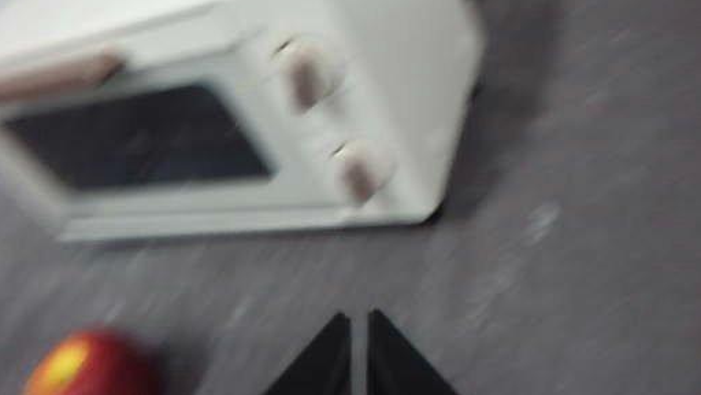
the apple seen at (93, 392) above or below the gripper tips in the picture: Below.
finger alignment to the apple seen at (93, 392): Left: 6 in, then down: 7 in.
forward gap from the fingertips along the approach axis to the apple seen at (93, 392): 7 in.
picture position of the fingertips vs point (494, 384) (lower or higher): Higher.
